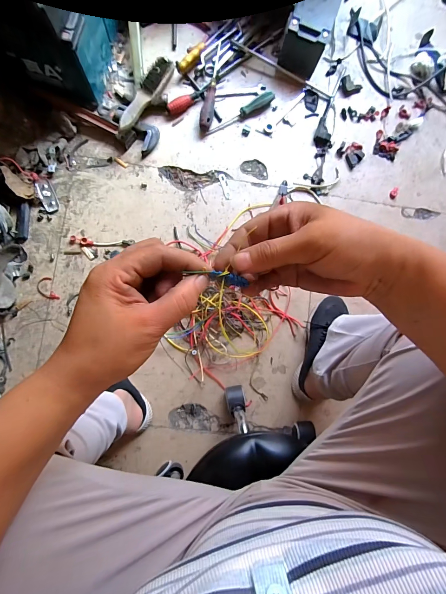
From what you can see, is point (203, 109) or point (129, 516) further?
point (203, 109)

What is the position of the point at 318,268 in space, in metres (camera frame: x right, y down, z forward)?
(0.070, -0.020, 0.214)

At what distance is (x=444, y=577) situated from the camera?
15.5cm

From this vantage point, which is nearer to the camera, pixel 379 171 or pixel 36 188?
pixel 36 188

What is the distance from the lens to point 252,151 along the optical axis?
2.415ft

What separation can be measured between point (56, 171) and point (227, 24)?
564 millimetres

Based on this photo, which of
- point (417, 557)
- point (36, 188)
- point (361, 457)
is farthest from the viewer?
point (36, 188)

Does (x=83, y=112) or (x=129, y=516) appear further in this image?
(x=83, y=112)

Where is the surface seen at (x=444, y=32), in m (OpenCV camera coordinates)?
(0.609, -0.727, 0.806)

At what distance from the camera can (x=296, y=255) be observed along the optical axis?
0.21 metres

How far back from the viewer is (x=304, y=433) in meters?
0.64

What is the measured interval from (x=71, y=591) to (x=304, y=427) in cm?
50.1

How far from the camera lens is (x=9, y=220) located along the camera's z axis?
2.132 feet

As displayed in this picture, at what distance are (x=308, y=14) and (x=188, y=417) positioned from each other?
0.95 m

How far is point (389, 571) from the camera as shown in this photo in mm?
169

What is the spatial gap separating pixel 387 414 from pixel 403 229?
59.6 centimetres

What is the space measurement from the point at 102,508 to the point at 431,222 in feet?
2.96

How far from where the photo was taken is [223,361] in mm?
675

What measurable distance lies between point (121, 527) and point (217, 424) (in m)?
0.38

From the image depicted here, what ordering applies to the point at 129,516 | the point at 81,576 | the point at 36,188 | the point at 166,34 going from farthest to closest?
the point at 166,34 → the point at 36,188 → the point at 129,516 → the point at 81,576

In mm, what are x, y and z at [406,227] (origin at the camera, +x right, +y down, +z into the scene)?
(472, -180, 755)

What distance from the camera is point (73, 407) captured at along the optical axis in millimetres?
195

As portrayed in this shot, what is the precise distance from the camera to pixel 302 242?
0.671 ft
